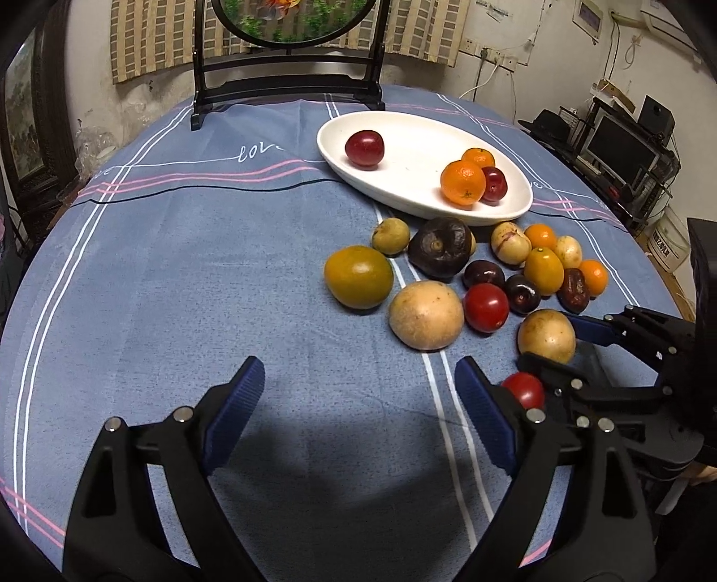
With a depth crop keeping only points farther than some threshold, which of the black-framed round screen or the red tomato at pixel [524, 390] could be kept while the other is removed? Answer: the black-framed round screen
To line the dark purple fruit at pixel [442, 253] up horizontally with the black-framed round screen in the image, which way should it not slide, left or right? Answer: right
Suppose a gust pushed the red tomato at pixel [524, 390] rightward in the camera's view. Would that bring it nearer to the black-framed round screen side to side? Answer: no
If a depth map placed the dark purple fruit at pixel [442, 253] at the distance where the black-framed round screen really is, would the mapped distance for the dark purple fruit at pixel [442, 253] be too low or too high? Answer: too high
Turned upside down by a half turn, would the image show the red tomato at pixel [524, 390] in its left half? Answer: yes
